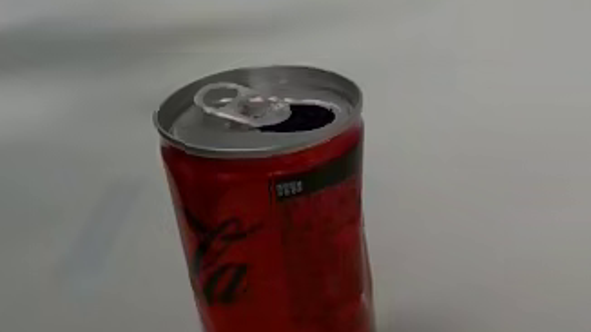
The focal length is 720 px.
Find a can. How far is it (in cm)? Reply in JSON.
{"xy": [267, 195], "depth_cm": 16.3}
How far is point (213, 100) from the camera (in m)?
0.19
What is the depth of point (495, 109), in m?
0.41
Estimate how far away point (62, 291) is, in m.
0.28
